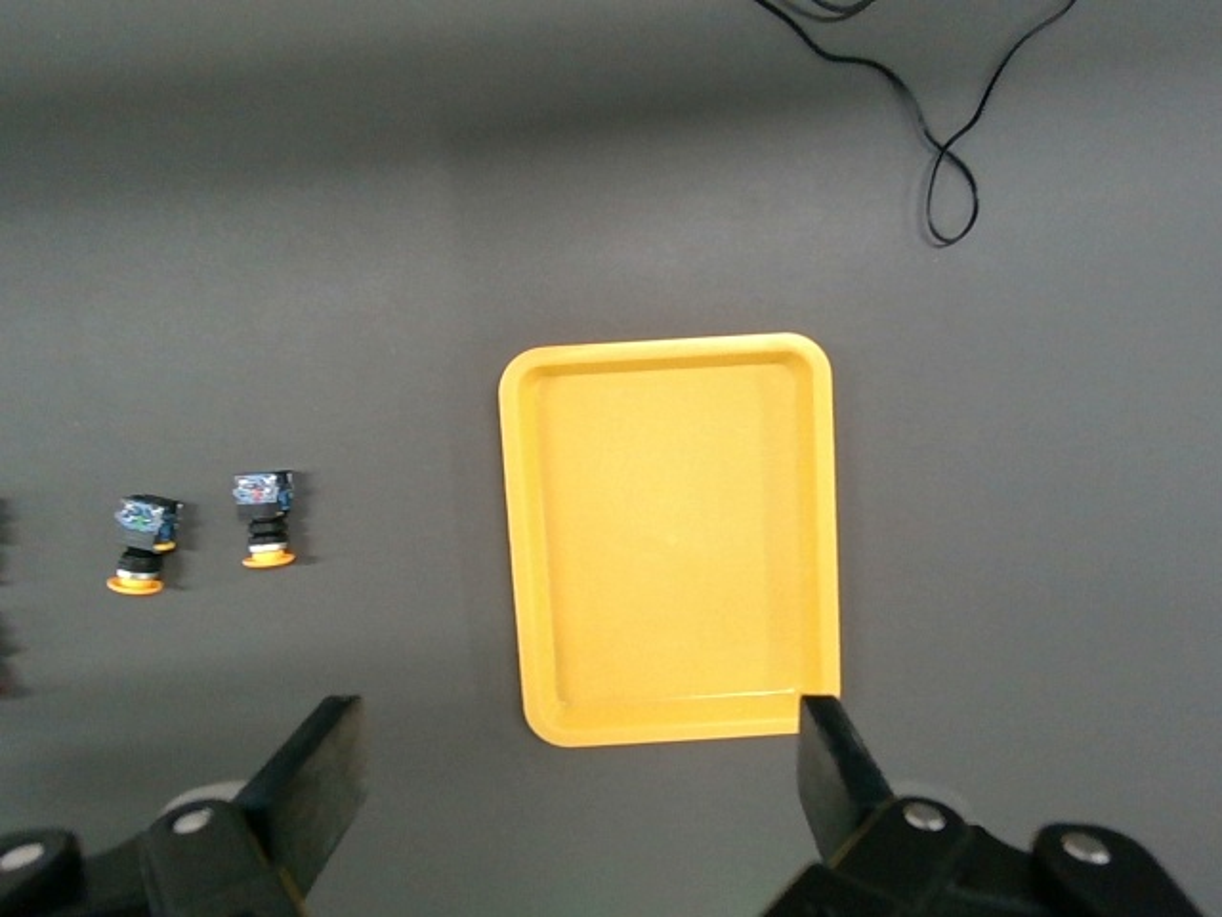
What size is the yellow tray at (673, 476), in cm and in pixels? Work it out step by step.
True size ≈ 33.4 cm
Edge pixels: (662, 340), (685, 739)
Size in pixels = √((685 - 662)² + (739 - 340)²) = 400 px
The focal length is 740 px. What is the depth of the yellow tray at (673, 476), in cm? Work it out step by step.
Distance = focal length × true size / size in pixels = 740 × 33.4 / 400 = 61.8 cm
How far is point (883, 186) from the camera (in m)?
0.595
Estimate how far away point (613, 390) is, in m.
0.615
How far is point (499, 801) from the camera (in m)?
0.660
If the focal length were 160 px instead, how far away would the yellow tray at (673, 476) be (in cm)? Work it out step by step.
Distance = focal length × true size / size in pixels = 160 × 33.4 / 400 = 13.4 cm
